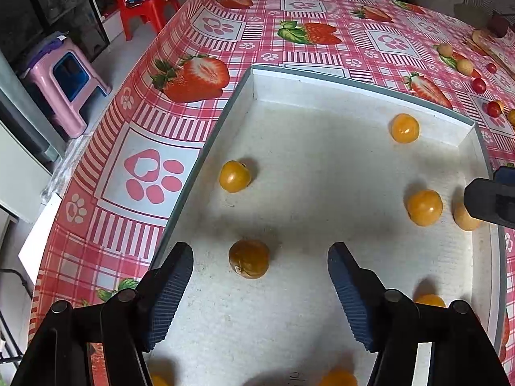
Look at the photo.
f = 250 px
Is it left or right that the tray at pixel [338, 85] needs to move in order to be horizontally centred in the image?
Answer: left
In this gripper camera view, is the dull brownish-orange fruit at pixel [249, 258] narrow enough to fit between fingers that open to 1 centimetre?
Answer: no
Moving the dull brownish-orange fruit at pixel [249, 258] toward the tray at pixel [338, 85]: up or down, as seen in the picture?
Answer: up
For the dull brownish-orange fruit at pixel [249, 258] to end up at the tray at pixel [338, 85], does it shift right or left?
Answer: right
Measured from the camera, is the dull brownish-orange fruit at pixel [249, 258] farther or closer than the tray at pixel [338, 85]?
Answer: closer
